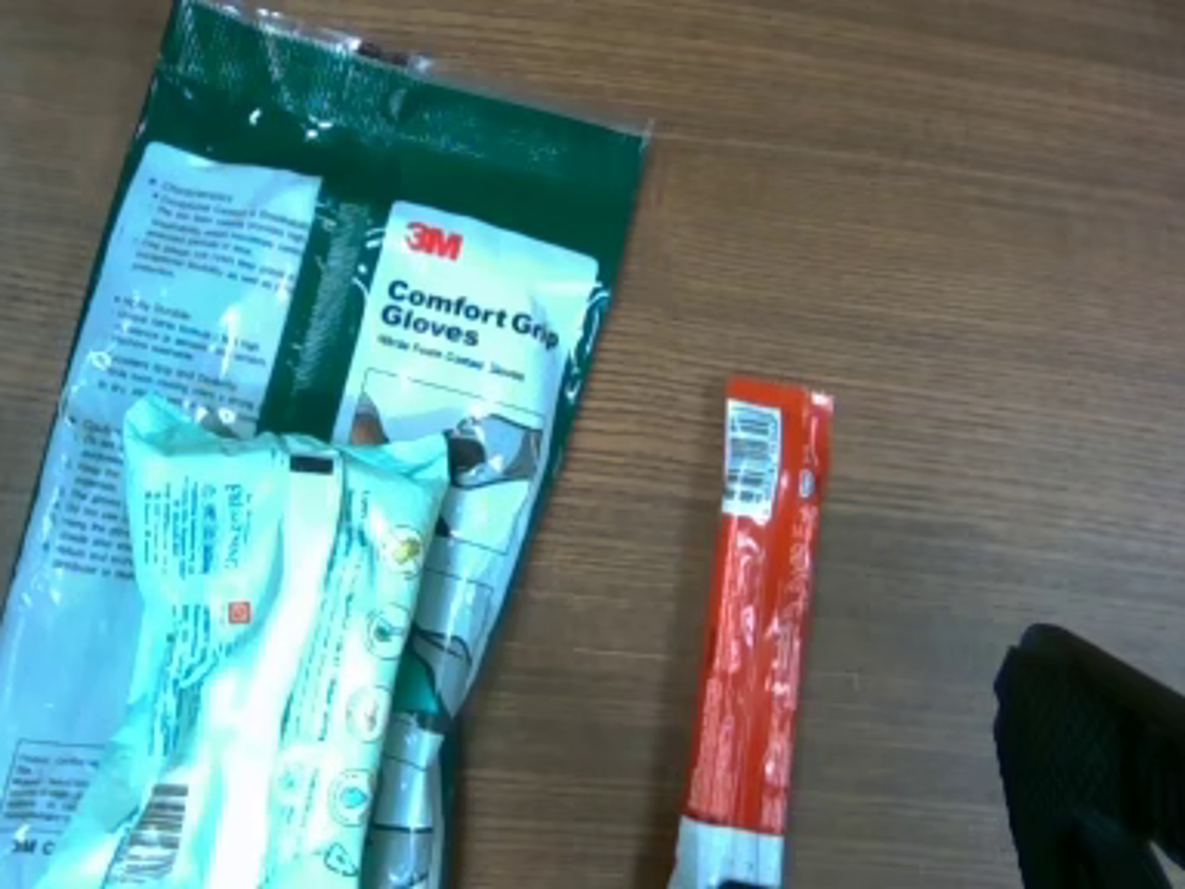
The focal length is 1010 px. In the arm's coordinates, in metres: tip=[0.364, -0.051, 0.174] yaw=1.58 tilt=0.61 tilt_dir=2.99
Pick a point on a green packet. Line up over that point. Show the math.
Green packet: pixel (362, 251)
Spot straight below the gripper: (404, 563)
Gap right in the picture ~ -0.011 m
Gap up in the picture ~ 0.081 m
Picture right, in the arm's axes = (cos(yaw), sin(yaw)) = (cos(1.58), sin(1.58)) = (-0.009, 1.000)
Picture up, in the arm's axes = (-sin(yaw), cos(yaw)) = (-1.000, -0.009)
Move = gap right * picture right + gap up * picture up = -0.011 * (-0.009, 1.000) + 0.081 * (-1.000, -0.009) = (-0.081, -0.012) m
Goal = tip + move = (0.364, -0.051) + (-0.081, -0.012) = (0.283, -0.063) m
Distance to move = sqrt((-0.081)**2 + (-0.012)**2) = 0.082 m
Already lined up (within 0.02 m)? 0.082 >= 0.02, so no
